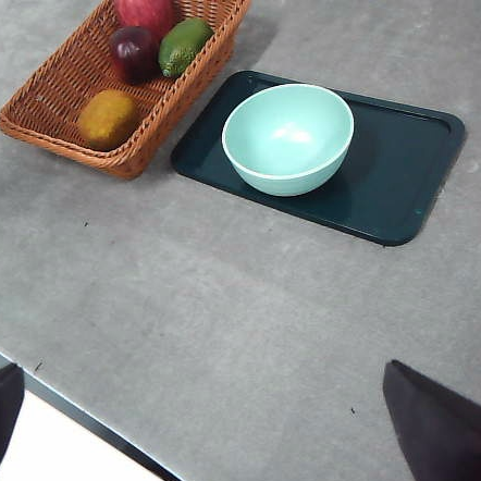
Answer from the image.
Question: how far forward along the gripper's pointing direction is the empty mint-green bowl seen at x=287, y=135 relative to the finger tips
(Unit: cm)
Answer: 41.3 centimeters more.

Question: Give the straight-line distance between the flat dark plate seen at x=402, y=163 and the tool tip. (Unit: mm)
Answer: 415 millimeters.

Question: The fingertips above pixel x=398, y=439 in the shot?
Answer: Yes.

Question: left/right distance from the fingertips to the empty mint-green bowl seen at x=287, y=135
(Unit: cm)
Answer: It comes to 8.7 centimeters right.

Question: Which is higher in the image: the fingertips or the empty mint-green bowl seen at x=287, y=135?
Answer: In the image, the empty mint-green bowl seen at x=287, y=135 appears higher than the fingertips.

